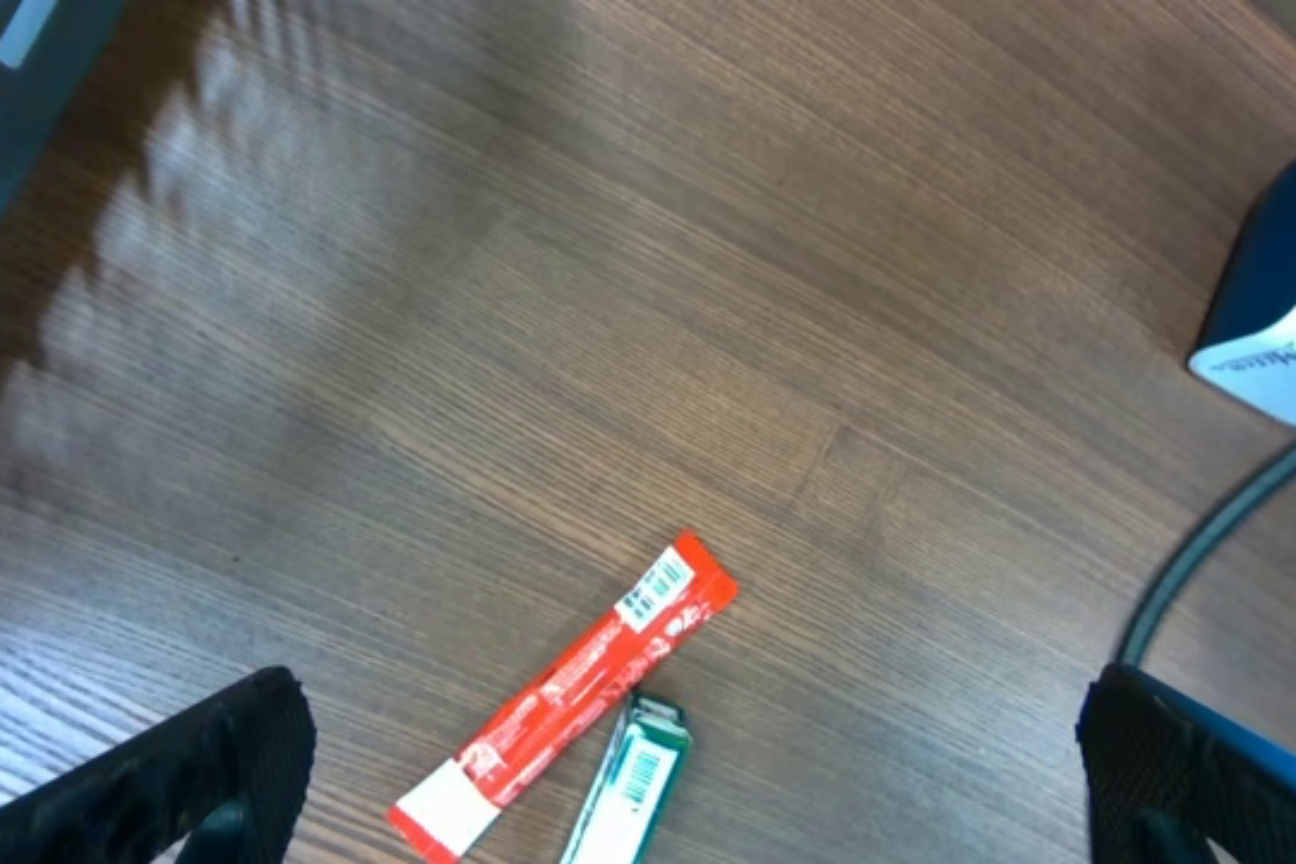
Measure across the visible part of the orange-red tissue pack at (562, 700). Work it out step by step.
Physical span ~ 2.6 cm
Edges: (540, 676), (586, 725)
Span in the image = sqrt((586 - 540)**2 + (725 - 676)**2) = 67 px
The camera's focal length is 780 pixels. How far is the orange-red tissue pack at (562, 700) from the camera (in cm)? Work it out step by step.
Distance = focal length * physical span / span in the image = 780 * 2.6 / 67 = 30.3 cm
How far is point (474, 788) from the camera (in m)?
0.298
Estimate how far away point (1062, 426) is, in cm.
35.9
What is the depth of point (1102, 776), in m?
0.092
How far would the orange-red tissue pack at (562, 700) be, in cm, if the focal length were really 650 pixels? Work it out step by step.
Distance = focal length * physical span / span in the image = 650 * 2.6 / 67 = 25.2 cm
